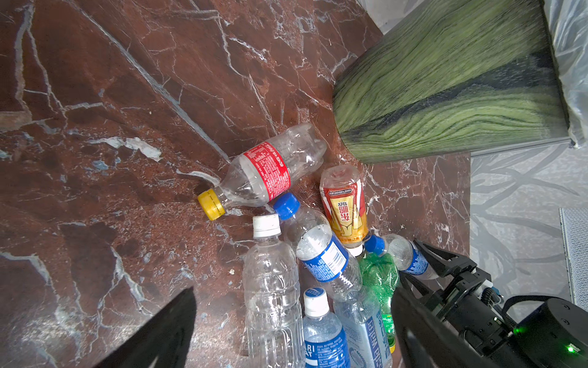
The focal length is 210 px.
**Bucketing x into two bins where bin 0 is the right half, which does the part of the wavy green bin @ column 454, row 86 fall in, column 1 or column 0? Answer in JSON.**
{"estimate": "column 0"}

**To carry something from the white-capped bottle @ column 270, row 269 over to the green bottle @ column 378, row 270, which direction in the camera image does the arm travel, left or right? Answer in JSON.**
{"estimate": "right"}

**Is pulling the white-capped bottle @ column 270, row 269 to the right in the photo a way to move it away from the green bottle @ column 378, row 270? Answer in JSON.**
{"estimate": "no"}

